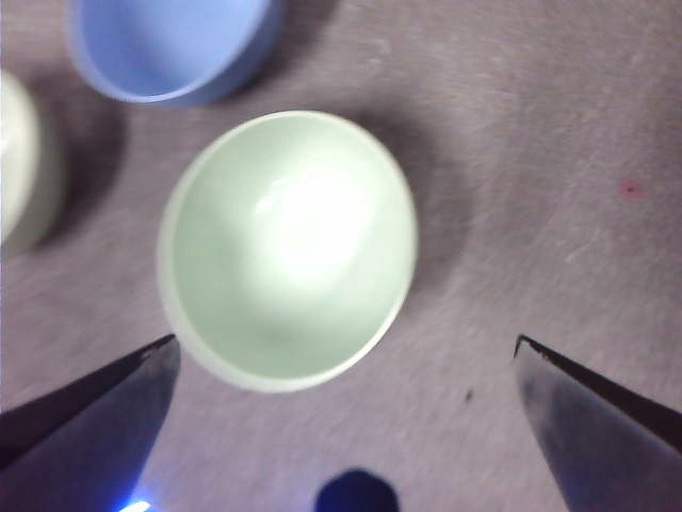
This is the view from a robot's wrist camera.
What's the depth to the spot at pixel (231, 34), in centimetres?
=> From the lens, the spot at pixel (231, 34) is about 31.9 cm away.
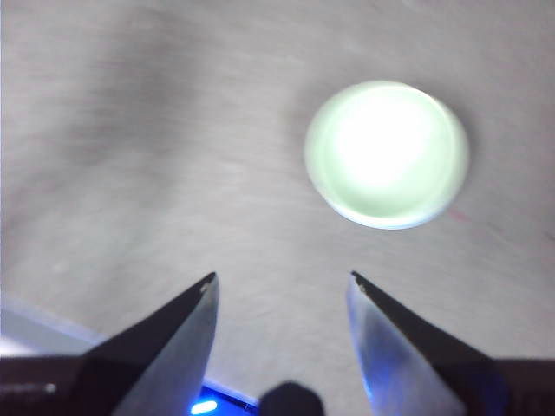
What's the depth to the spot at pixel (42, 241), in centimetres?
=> From the lens, the spot at pixel (42, 241) is about 53.0 cm away.
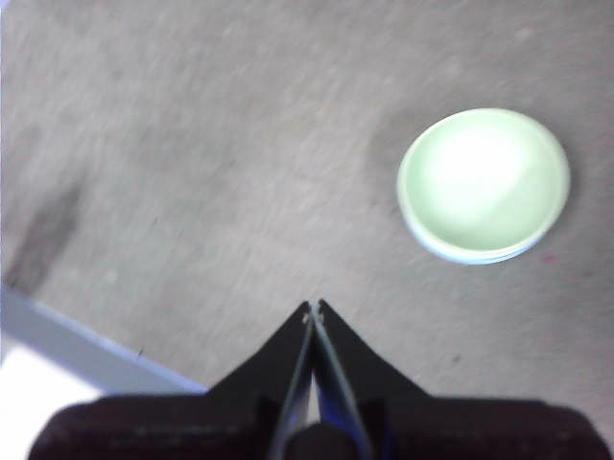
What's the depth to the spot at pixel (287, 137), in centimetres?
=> From the lens, the spot at pixel (287, 137) is about 54.0 cm away.
